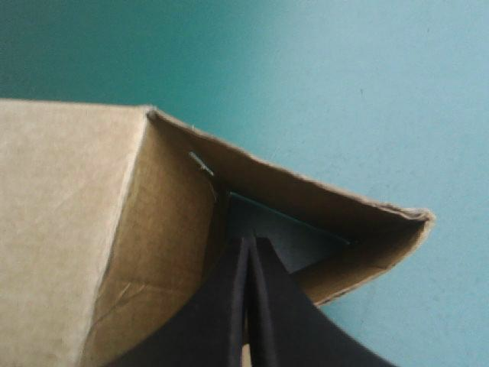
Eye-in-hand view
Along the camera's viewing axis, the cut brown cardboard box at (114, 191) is 117 millimetres out.
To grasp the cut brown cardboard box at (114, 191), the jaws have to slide left.
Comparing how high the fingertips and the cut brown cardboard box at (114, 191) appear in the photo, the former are lower.
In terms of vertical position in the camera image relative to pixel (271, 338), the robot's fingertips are further up.
